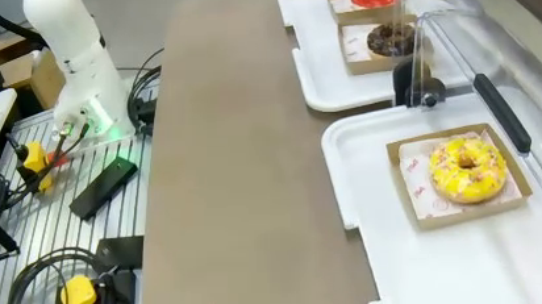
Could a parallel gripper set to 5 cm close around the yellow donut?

no

